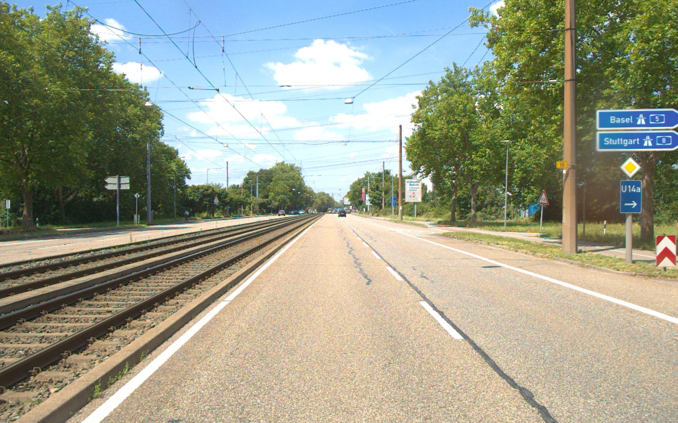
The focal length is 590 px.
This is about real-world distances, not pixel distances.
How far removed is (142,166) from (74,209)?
31.1 feet

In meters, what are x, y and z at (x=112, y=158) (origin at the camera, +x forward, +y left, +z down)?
(66.62, 25.29, -5.63)

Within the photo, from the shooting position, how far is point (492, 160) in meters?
47.8

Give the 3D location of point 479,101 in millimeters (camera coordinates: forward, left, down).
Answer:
(51027, -12161, -9096)

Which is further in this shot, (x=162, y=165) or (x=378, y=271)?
(x=162, y=165)

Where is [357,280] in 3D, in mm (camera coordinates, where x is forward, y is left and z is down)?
(13060, -402, 1441)

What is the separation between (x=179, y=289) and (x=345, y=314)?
4.29 m

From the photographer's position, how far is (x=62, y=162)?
147 ft

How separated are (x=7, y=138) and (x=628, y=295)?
40.4m

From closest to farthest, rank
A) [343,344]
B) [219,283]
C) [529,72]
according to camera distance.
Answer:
[343,344] < [219,283] < [529,72]

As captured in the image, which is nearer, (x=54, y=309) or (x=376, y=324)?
(x=376, y=324)

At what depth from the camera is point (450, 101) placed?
158 ft

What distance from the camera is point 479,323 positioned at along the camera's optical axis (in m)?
8.16

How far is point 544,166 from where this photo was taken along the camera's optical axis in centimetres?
5207

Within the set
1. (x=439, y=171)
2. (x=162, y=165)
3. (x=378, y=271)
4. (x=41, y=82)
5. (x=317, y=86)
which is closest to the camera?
(x=378, y=271)

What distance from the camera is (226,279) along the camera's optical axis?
1315 cm

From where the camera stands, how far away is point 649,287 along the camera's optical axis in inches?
484

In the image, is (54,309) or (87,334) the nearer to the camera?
(87,334)

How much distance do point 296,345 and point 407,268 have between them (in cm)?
946

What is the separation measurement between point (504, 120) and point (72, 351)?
156 ft

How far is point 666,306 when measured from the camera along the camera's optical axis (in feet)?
31.9

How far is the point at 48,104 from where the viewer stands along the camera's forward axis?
144 feet

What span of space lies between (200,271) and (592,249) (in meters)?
14.9
